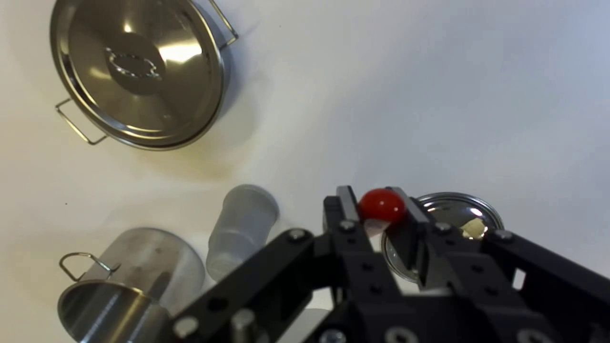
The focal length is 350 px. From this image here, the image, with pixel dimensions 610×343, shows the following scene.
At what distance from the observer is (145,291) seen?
0.829 feet

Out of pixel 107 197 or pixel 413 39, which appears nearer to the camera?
pixel 413 39

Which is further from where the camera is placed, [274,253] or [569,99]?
[569,99]

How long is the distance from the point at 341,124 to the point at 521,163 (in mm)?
136

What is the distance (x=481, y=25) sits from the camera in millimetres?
219

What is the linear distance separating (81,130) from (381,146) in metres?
0.23

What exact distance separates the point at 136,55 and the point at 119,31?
0.01 m

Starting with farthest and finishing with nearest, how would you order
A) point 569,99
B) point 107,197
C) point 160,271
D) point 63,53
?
point 107,197 > point 160,271 > point 569,99 > point 63,53

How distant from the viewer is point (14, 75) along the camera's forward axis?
0.853 ft

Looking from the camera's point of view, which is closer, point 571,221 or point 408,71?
point 408,71

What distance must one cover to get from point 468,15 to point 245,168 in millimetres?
186

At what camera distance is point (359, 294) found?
0.09 metres

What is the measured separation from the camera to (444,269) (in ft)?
0.33

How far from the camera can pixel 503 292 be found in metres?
0.09

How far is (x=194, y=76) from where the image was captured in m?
0.21

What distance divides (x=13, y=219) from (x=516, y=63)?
0.43m

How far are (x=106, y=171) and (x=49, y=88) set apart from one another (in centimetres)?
7.3

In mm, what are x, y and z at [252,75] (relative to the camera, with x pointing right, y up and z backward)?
(-37, 68, -243)

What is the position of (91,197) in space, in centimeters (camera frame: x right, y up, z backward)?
(-18.6, -2.1, -30.4)

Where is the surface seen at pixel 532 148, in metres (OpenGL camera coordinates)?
(0.163, 0.017, -0.252)

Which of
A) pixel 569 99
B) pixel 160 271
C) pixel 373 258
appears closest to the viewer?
pixel 373 258

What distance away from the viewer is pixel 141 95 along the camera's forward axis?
0.22 metres

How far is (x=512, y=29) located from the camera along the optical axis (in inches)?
8.61
